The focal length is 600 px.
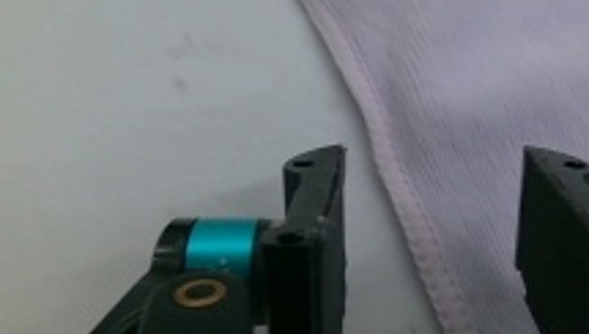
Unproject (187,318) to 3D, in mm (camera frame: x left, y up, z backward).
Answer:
(11, -16, -66)

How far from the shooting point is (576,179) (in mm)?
82

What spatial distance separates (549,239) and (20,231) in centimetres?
9.2

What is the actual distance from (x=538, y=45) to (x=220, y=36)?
0.076 metres

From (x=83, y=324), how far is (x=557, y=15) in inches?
5.01

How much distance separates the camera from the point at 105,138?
12.4 cm

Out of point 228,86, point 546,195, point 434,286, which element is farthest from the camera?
point 228,86

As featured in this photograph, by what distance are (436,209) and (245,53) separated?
2.16 inches

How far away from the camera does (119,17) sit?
13.9cm

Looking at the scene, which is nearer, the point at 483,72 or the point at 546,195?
the point at 546,195

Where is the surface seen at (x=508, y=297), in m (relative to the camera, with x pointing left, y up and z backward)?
(-0.041, -0.025, -0.109)

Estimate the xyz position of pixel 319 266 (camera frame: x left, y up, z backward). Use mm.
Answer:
(-3, -12, -70)

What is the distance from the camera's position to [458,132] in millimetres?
126

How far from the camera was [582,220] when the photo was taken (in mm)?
72

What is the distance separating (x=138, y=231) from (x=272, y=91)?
4.0 centimetres

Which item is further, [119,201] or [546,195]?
[119,201]

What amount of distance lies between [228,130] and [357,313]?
46 millimetres

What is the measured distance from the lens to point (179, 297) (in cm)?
7.0

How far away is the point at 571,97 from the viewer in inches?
5.16

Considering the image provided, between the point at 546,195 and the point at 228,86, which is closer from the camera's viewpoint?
the point at 546,195

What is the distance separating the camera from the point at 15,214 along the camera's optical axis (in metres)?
0.116

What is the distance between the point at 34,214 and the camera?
0.116 m

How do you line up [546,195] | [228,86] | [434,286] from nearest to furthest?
[546,195] < [434,286] < [228,86]
